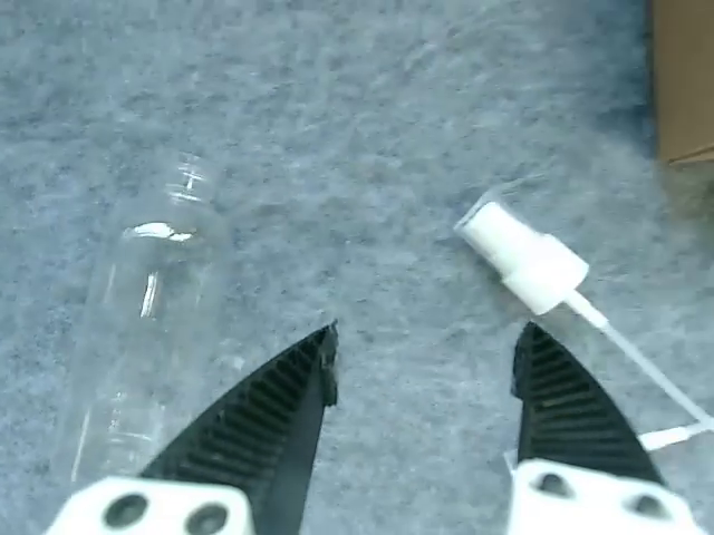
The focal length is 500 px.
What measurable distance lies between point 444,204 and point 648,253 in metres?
0.07

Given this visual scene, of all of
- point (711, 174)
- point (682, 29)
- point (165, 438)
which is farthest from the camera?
point (165, 438)

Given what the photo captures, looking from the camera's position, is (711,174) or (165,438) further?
(165,438)

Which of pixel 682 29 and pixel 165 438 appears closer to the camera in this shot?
pixel 682 29

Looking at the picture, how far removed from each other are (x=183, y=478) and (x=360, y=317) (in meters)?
0.11

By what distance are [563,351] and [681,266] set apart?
0.09m

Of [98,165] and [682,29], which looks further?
[98,165]

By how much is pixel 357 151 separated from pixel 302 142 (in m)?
0.02

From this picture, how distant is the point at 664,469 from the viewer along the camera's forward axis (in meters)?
0.18

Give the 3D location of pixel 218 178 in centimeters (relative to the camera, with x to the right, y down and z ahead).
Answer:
(-5.0, -3.2, 18.4)

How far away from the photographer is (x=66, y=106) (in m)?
0.19

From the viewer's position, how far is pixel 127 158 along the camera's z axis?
18.6 centimetres

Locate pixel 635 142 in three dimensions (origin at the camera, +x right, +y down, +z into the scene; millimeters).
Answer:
(94, -42, 171)

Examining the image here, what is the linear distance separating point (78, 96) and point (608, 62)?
7.39 inches

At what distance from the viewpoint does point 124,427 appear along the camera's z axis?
0.633ft

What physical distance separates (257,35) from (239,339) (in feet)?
0.36

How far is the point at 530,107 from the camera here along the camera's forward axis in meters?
0.17

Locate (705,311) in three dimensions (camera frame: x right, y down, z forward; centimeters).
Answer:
(11.9, 1.5, 17.2)

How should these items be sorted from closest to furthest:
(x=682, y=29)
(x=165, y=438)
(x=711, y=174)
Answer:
(x=682, y=29), (x=711, y=174), (x=165, y=438)

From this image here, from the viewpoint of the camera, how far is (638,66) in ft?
0.55

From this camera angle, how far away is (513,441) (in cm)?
18.0

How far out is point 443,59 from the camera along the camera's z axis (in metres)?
0.17

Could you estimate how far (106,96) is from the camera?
18.6 centimetres
